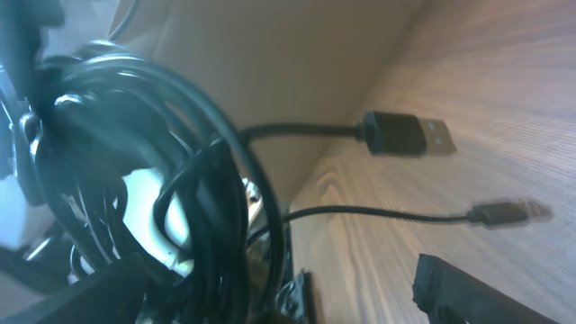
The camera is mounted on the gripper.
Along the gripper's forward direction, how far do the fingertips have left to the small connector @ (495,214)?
around 16.3 centimetres
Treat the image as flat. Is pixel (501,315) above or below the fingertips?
below
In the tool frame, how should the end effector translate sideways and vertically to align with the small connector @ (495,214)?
20.2 centimetres to the right, 9.2 centimetres down
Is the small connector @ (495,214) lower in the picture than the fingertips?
no
